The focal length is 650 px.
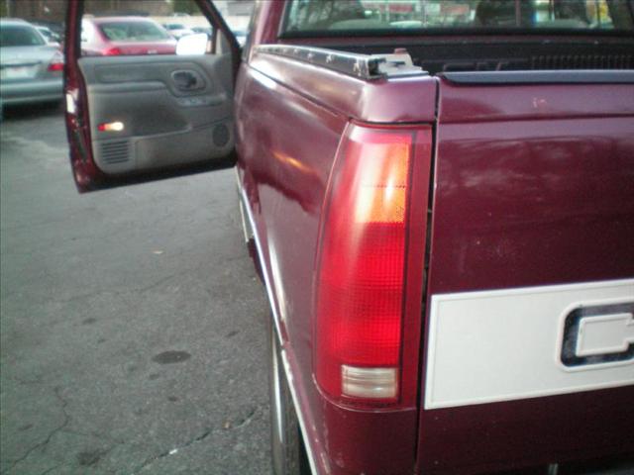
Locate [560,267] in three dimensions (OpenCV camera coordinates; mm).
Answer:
(470, 58, 1262)

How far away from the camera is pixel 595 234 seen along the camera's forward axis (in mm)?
1266

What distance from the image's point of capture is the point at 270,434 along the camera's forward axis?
248cm

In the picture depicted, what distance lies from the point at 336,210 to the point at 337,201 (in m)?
0.02

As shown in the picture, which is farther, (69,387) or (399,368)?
(69,387)

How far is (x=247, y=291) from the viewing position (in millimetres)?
4145

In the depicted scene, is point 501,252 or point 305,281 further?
point 305,281

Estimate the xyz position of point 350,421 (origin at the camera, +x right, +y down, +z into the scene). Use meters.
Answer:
(0.07, 0.37, 1.32)

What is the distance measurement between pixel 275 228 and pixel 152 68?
7.03 ft

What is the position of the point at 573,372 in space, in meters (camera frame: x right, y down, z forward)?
(0.52, 0.28, 1.33)

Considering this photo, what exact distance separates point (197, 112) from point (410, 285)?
2751 millimetres

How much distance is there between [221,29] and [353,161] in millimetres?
2898

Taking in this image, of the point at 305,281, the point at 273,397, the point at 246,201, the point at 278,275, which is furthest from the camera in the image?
the point at 246,201

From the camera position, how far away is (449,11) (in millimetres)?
3502

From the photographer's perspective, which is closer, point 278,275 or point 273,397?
point 278,275

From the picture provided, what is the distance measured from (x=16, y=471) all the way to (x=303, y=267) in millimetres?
1747

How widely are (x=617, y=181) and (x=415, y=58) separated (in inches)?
79.3

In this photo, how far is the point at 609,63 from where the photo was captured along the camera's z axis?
3.21 m

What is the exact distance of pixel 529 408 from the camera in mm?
1352

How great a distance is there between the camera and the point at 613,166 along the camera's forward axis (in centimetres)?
125

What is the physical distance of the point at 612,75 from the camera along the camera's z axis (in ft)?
4.24

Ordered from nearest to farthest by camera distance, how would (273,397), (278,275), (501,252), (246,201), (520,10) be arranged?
(501,252), (278,275), (273,397), (246,201), (520,10)

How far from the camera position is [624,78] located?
1.29 metres
